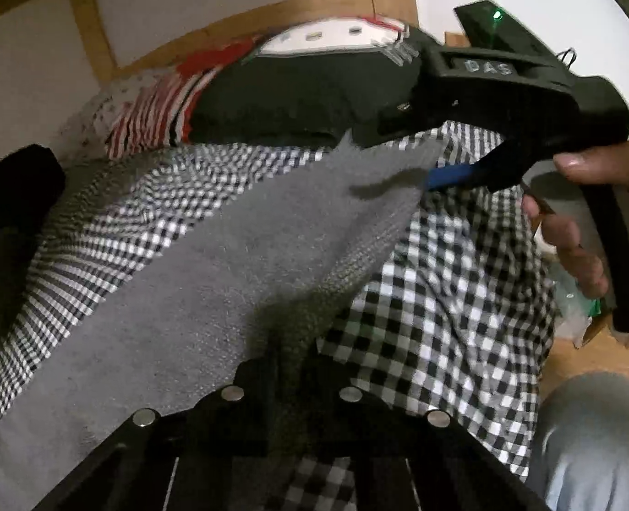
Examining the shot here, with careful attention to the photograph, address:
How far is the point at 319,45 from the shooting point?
31.0cm

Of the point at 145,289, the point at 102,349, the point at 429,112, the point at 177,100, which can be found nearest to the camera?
the point at 429,112

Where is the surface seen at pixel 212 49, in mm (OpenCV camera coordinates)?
(-226, -495, 509)

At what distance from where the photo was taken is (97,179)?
42.5cm

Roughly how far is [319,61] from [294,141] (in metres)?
0.12

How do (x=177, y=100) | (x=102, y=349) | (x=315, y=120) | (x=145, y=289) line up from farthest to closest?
(x=177, y=100), (x=315, y=120), (x=145, y=289), (x=102, y=349)

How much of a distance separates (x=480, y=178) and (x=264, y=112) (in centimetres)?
25.8

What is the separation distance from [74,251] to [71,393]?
0.23 m

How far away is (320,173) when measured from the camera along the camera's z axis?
231 mm

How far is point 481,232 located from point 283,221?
0.451 feet

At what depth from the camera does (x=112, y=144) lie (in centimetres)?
49.0

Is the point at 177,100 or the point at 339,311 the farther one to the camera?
the point at 177,100

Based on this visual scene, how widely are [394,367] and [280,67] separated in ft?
1.20

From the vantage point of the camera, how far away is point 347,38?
1.002ft

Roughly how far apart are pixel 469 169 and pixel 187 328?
0.20 meters

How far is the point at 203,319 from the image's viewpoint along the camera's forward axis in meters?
0.14

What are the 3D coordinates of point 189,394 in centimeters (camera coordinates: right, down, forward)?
(-5.4, 6.0, 10.4)

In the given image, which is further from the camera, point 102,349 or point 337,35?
point 337,35

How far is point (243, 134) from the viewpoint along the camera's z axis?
13.19 inches

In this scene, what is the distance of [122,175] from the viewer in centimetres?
39.4

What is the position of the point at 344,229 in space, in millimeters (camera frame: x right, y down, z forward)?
(18, -16, 170)

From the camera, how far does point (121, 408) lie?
99 millimetres
